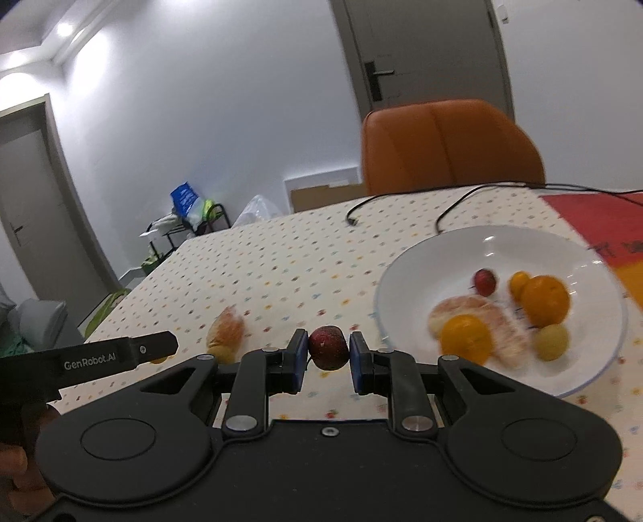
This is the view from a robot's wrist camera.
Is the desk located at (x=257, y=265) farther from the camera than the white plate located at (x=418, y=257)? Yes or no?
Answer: yes
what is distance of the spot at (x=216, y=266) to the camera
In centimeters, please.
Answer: Maybe 45 cm.
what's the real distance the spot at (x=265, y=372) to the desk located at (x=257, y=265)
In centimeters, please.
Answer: They're about 34 cm apart.
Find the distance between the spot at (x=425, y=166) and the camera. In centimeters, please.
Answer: 60 cm or so.
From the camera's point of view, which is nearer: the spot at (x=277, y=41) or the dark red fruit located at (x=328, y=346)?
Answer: It's the dark red fruit located at (x=328, y=346).
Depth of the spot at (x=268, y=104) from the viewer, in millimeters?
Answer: About 1500 mm from the camera.
